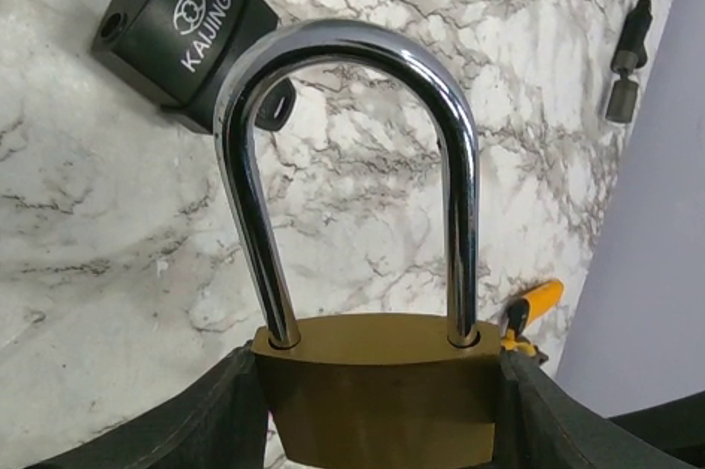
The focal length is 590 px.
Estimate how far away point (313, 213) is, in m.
0.32
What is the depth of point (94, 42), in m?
0.20
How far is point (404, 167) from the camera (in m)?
0.37
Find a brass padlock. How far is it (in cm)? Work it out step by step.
Pixel: (370, 392)
Opposite edges: (249, 260), (476, 234)
Size in the image = √((476 − 249)² + (260 − 234)²) = 228 px
Real size ≈ 4.5 cm
Depth = focal length × real size / size in the image = 590 × 4.5 / 228 = 11.6 cm
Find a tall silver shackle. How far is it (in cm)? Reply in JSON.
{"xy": [297, 46], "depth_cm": 9.4}
